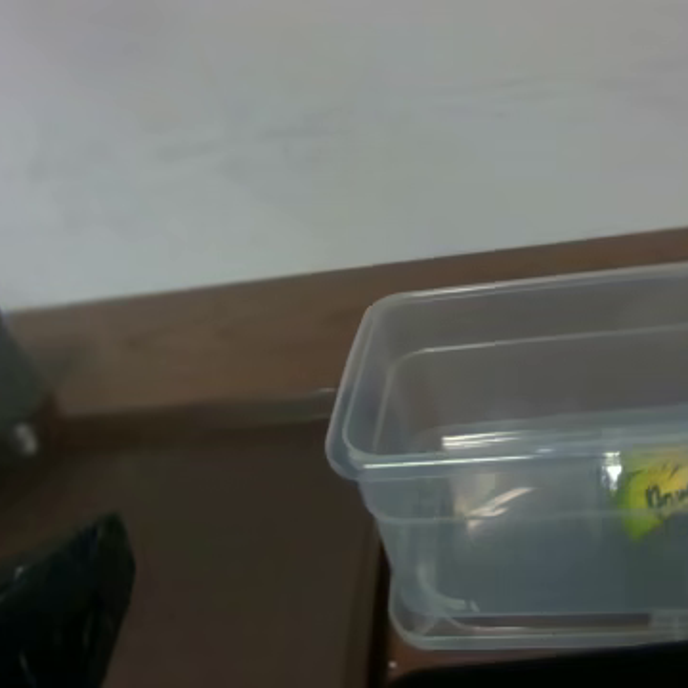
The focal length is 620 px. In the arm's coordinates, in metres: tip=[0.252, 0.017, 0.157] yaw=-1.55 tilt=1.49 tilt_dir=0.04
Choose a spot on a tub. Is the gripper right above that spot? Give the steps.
Tub: at (589, 383)
Spot straight below the gripper: below the picture
Gap right in the picture ≈ 0.064 m
Gap up in the picture ≈ 0.220 m
Picture right, in the arm's axes = (cos(yaw), sin(yaw)) = (cos(-1.55), sin(-1.55)) = (0.021, -1.000)
Picture up, in the arm's axes = (-sin(yaw), cos(yaw)) = (1.000, 0.021)
Move = gap right × picture right + gap up × picture up = 0.064 × (0.021, -1.000) + 0.220 × (1.000, 0.021) = (0.221, -0.059) m
New position = tip + move = (0.252, 0.017) + (0.221, -0.059) = (0.473, -0.042) m
Distance to move = √(0.221² + (-0.059)²) = 0.229 m
Lined up (within 0.02 m)? 0.229 ≥ 0.02, so no
